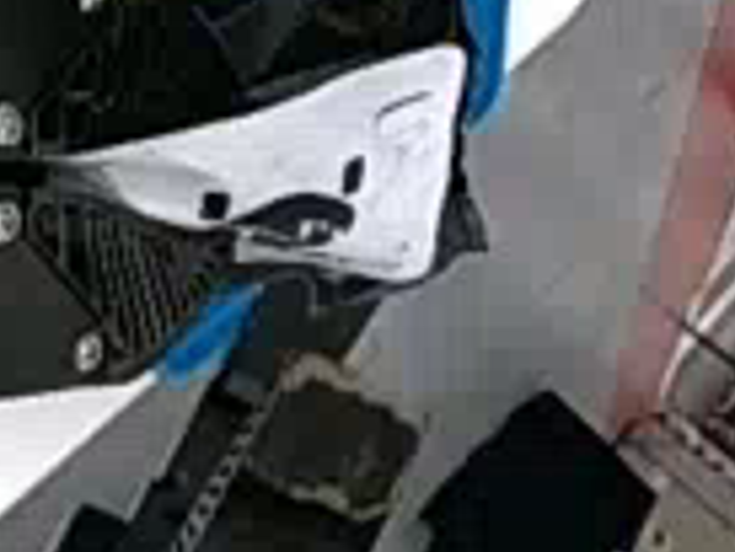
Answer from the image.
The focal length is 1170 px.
The spot at pixel column 598, row 115 is how far from the camera, in m? Reply in plain English. -> It's roughly 3.49 m from the lens.
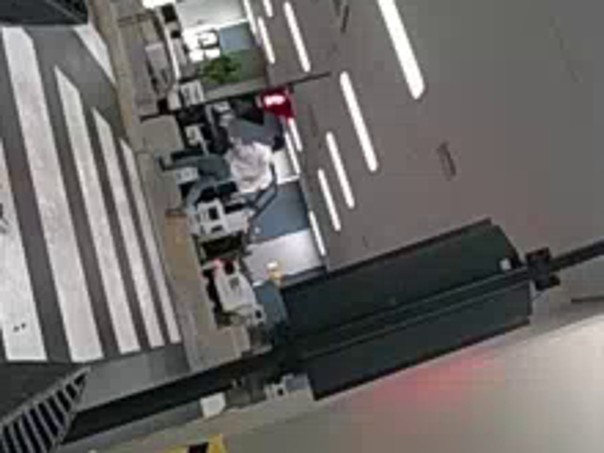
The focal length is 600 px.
The spot at pixel column 157, row 64 is how far from the camera, in m? Reply in plain English. -> It's roughly 8.27 m from the lens.
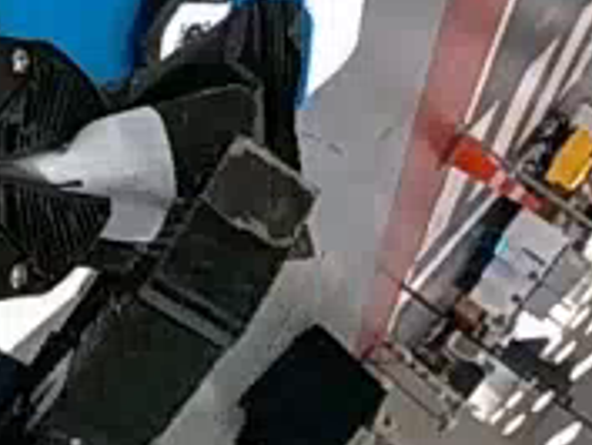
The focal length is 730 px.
The spot at pixel column 376, row 235 is how far from the camera, in m? Reply in plain English. -> It's roughly 4.98 m from the lens.
